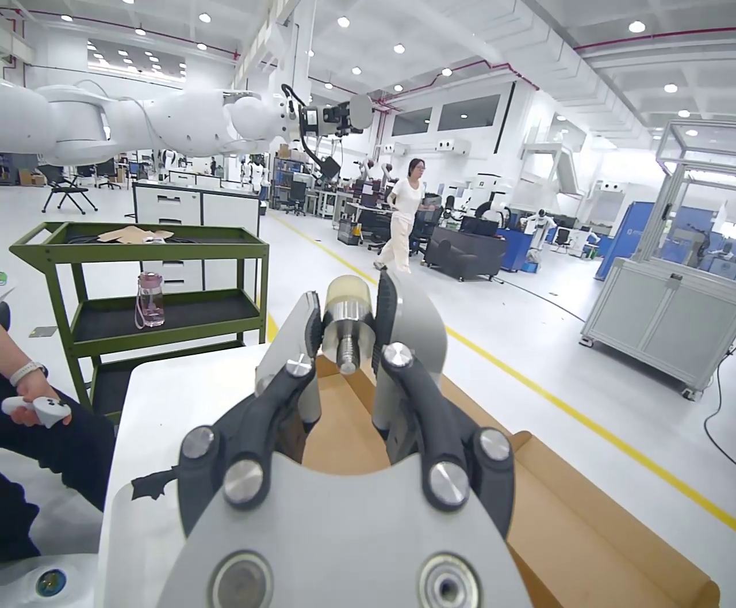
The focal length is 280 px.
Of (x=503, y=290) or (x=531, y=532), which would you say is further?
(x=503, y=290)

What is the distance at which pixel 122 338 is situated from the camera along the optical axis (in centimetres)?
89.6

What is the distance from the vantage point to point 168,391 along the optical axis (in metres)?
0.563

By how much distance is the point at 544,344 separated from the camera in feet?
7.416

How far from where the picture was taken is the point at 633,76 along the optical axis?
10.895 feet

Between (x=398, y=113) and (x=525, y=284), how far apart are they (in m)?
5.194

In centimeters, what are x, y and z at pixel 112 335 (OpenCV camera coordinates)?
(-86.8, 15.6, 93.9)

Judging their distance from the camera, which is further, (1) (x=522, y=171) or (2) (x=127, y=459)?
(1) (x=522, y=171)

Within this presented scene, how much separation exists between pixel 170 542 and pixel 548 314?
11.381ft

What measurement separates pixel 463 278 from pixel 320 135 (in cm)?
348.4

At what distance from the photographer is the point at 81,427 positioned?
569 mm

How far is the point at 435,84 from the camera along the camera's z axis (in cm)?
580.0

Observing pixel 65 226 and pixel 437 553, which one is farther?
pixel 65 226

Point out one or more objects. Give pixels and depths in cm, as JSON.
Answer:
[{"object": "green cart", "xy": [142, 275], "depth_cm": 100.3}]

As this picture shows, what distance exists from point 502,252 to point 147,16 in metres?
7.663

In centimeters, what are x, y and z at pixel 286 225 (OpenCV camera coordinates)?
(-139.4, -127.4, 532.3)

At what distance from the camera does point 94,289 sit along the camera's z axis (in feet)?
6.496

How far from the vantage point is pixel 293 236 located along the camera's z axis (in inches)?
181.98
